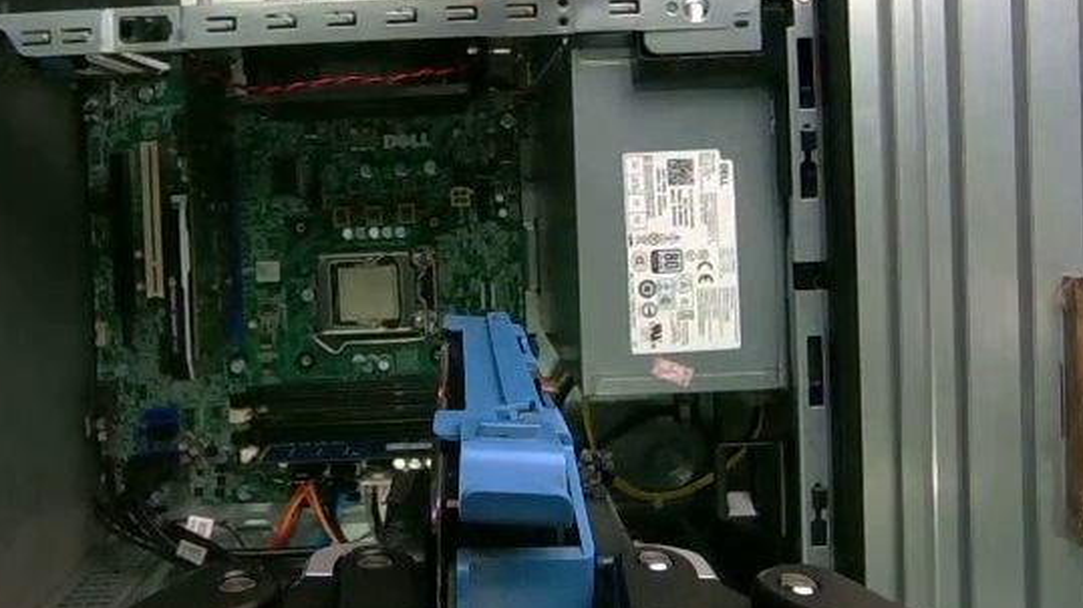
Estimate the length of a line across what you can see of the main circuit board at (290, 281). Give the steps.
Real size ~ 24.1 cm
Endpoints: (95, 288), (523, 274)
Apparent size = sqrt((523 - 95)**2 + (288 - 274)**2) = 428 px
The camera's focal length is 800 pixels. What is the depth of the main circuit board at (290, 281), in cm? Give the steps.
Distance = focal length * real size / apparent size = 800 * 24.1 / 428 = 45.0 cm
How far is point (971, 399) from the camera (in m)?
0.464
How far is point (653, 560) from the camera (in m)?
0.112
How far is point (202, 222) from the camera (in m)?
0.386
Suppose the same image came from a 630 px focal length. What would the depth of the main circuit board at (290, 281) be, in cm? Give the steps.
Distance = focal length * real size / apparent size = 630 * 24.1 / 428 = 35.5 cm
